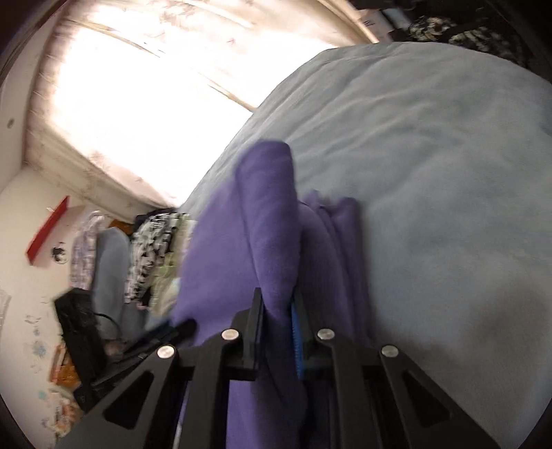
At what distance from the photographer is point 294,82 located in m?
0.703

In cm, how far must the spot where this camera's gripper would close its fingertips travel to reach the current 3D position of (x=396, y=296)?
8.9

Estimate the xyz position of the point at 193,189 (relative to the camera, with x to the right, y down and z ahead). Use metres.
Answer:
(-0.565, -0.326, 1.326)

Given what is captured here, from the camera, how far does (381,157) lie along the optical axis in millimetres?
217

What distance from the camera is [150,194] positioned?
139.6 centimetres

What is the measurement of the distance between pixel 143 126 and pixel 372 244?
4.943 ft

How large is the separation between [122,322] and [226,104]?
133.2cm

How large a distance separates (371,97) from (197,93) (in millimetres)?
1115

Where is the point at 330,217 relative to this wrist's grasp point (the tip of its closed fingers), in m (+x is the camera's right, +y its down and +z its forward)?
(0.052, -0.057, 0.077)

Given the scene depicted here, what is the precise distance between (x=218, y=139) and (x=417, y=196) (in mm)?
1316

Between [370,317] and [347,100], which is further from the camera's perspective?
[347,100]

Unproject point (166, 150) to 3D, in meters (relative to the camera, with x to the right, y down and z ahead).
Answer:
(-0.757, -0.600, 1.218)

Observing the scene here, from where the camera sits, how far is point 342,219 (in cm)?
19.7

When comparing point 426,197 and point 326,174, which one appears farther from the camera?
point 326,174

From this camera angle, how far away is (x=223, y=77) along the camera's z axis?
91.3 centimetres

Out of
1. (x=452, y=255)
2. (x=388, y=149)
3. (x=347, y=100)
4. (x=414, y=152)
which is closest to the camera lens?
(x=452, y=255)

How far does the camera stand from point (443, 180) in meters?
0.140

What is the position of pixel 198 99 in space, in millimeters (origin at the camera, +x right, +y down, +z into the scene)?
(-470, -823, 1002)

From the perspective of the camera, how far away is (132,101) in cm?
89.8

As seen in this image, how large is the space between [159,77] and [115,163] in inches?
29.18

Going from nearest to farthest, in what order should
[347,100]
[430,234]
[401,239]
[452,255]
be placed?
[452,255], [430,234], [401,239], [347,100]

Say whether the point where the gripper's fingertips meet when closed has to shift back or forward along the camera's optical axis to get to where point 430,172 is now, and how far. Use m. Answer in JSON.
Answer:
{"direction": "forward", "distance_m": 0.025}

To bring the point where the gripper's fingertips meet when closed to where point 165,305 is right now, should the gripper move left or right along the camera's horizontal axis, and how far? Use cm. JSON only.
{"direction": "left", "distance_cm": 38.0}

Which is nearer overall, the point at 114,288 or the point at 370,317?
the point at 370,317

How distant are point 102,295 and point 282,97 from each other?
120.5cm

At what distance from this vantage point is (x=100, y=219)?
83.9 centimetres

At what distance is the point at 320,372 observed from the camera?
0.062 m
